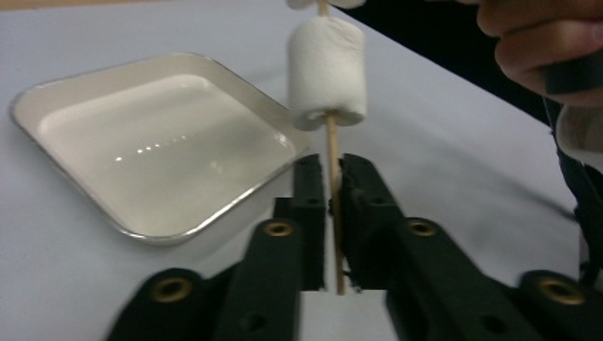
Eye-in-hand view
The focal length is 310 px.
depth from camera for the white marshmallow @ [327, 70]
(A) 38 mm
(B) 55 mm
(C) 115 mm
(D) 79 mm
C
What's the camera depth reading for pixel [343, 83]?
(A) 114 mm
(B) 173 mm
A
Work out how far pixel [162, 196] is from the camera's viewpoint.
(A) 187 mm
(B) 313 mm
A
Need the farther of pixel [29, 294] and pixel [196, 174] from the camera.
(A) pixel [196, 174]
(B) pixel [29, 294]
A
